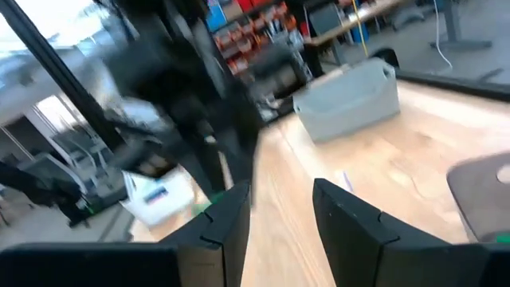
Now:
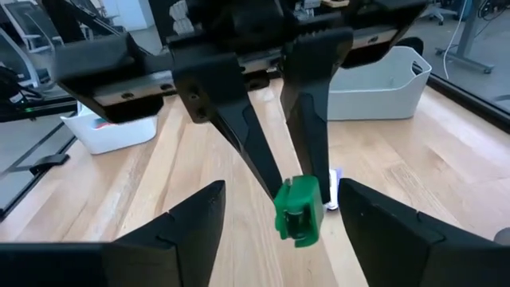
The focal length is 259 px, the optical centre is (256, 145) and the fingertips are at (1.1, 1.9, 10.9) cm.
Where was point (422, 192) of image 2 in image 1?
[420, 169]
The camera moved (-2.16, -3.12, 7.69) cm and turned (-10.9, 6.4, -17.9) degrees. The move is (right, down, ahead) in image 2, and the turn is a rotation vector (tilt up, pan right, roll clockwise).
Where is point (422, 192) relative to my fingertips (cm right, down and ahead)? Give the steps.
In image 1: (420, 169)
Lens distortion: small
Corrected for the turn = (420, 169) rotated by (10.9, -6.4, 17.9) degrees = (374, 162)
Shift in x = 374 - 422 = -48 px
Pixels from centre = 374 - 256 = 118 px
Depth = (focal length · move right - pixels from centre · move ahead) / shift = (259 · (-2.16) - 118 · 7.69) / (-48) = (-559.44 - 907.42) / (-48) = -1466.86 / (-48) = 30.6 cm
Right of the camera ≈ 19.9 cm
Down from the camera ≈ 5.6 cm
Offset = (right, down, depth) - fingertips = (19.9, 5.6, 30.6) - (1.1, 1.9, 10.9) = (18.8, 3.7, 19.7) cm
Is that point where the fingertips would close? no
